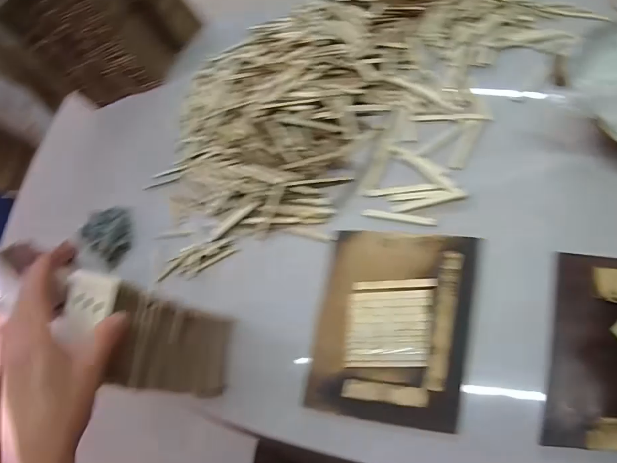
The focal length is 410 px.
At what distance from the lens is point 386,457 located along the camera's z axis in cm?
34.1

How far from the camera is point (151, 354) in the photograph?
358 millimetres

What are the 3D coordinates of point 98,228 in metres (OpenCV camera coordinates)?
(-0.370, -0.016, 0.652)

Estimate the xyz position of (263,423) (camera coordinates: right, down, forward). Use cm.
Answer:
(-5.6, 19.9, 40.4)

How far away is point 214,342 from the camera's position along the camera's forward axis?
17.02 inches

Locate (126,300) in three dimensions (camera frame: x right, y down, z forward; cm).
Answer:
(-16.3, 5.4, 33.3)

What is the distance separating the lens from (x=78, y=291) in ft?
1.117

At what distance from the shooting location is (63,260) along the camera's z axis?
639 mm

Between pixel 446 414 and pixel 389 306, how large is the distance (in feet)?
0.396

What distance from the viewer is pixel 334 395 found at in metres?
0.385

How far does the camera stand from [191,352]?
0.407m

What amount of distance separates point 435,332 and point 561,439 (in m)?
0.159

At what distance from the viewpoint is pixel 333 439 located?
36.8 cm

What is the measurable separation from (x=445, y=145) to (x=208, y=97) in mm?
395

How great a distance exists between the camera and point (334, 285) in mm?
433
